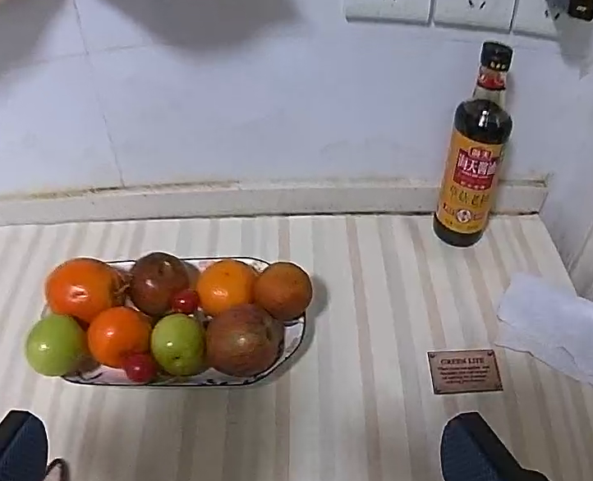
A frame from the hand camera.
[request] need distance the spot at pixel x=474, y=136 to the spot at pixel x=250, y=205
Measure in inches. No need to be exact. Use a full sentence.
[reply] Measured in 3D, the distance from the spot at pixel x=474, y=136 to the spot at pixel x=250, y=205 is 11 inches.
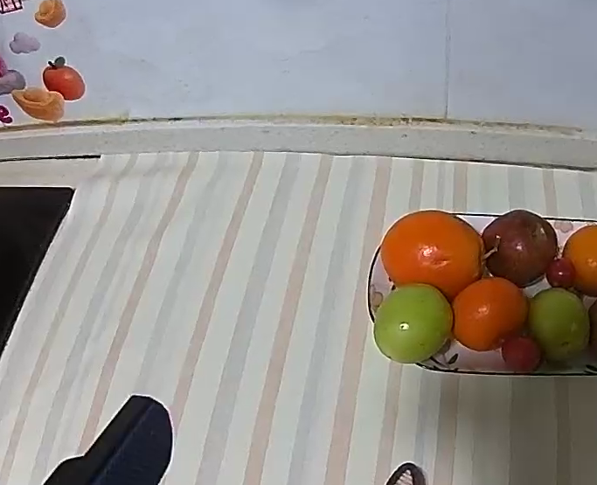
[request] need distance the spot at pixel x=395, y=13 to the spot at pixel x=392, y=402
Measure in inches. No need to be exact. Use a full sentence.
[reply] Measured in 3D, the distance from the spot at pixel x=395, y=13 to the spot at pixel x=392, y=402 is 13 inches.
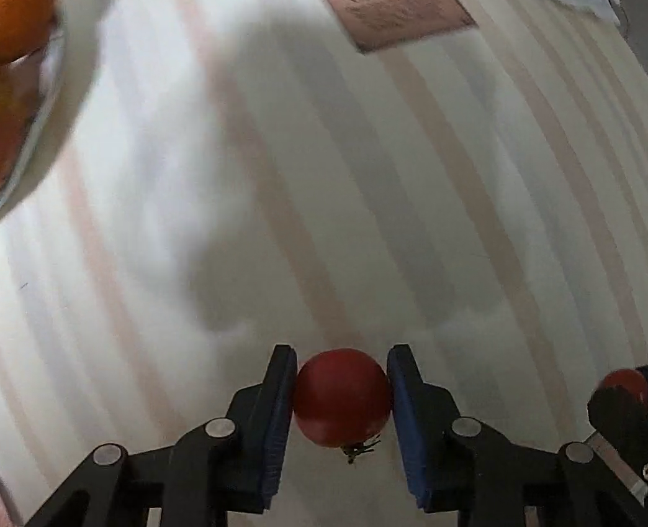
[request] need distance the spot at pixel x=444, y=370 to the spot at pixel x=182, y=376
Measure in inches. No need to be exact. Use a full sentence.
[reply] Measured in 3D, the distance from the spot at pixel x=444, y=370 to the spot at pixel x=182, y=376 is 4 inches.
